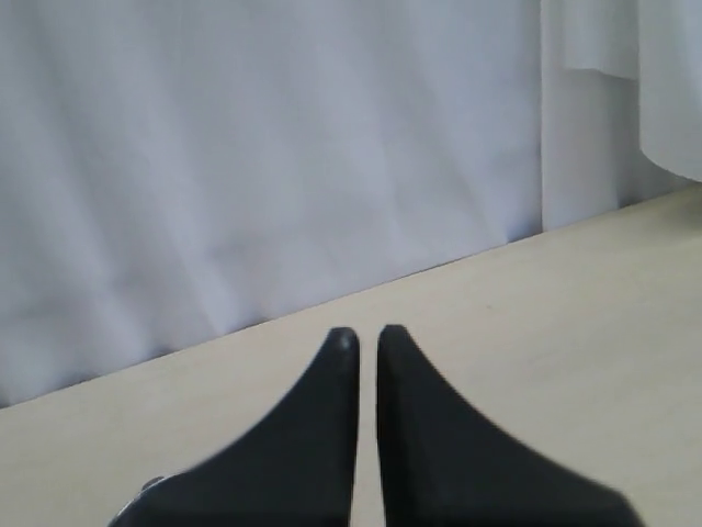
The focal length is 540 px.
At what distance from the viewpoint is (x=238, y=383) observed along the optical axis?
612 millimetres

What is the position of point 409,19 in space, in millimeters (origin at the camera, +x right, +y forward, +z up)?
(69, 631, 259)

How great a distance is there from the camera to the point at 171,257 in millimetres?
690

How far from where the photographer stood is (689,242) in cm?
63.8

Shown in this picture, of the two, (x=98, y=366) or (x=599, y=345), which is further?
(x=98, y=366)

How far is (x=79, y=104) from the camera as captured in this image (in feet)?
2.000

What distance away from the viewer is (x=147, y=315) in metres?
0.714

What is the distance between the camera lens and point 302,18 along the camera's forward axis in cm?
61.1

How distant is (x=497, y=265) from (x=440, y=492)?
68.0 centimetres

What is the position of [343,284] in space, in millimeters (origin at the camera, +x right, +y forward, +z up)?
(-8, 742, -59)

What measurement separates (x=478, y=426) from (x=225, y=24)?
1.996 ft

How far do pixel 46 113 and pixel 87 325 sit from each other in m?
0.270

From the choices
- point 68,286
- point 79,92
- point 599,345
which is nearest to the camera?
point 599,345

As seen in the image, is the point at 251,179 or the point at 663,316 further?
the point at 251,179

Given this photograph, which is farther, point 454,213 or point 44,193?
point 454,213

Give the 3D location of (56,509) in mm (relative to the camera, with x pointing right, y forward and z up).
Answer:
(-268, 498, -245)

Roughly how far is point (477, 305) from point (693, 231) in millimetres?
281

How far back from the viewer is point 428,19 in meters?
0.636

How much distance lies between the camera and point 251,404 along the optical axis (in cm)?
56.9

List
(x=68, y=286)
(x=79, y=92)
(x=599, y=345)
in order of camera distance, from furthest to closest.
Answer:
(x=68, y=286)
(x=79, y=92)
(x=599, y=345)

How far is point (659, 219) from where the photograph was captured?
71.2cm

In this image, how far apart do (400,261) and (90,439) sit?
0.425 meters

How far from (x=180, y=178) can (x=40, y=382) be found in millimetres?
342
